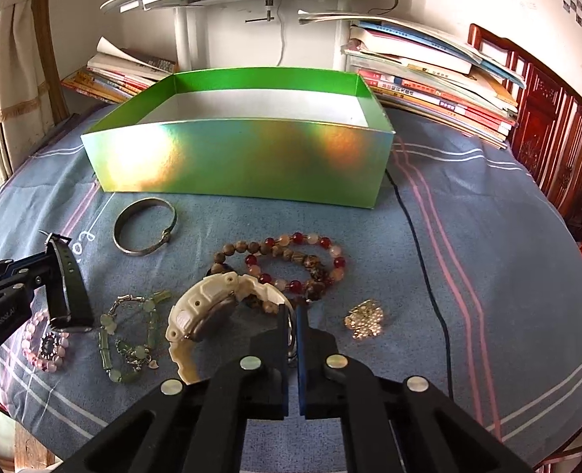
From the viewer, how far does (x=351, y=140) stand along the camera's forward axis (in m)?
0.17

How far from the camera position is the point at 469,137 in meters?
0.32

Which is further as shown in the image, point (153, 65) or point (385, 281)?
point (153, 65)

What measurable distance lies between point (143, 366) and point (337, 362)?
117 millimetres

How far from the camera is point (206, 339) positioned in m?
0.14

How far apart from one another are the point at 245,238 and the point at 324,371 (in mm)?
132

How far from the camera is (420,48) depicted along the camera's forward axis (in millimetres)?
266

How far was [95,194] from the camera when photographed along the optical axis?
8.98 inches

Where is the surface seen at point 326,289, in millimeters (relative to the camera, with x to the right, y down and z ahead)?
(22, 33, 162)

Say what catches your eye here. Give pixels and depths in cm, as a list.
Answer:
- gold brooch (364, 318): 13.6 cm

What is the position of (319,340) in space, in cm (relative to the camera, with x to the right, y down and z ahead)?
(1.1, 3.8, 9.0)

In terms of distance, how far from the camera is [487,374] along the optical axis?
0.376 ft

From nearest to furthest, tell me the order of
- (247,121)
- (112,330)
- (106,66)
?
(112,330) → (247,121) → (106,66)

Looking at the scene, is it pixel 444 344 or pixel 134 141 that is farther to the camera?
pixel 134 141

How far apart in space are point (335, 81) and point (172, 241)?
290 mm

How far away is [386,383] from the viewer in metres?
0.07

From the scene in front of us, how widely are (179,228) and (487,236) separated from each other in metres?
0.28

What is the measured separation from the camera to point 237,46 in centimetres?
49.1
